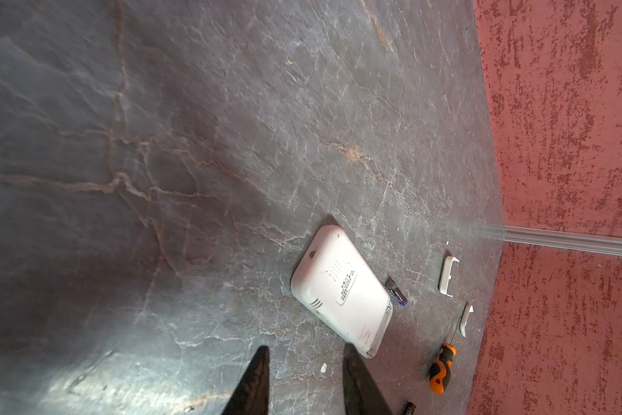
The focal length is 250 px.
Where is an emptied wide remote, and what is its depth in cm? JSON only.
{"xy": [334, 284], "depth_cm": 17.1}
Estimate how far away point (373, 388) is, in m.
0.072
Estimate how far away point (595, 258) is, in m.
0.647
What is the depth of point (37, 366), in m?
0.086
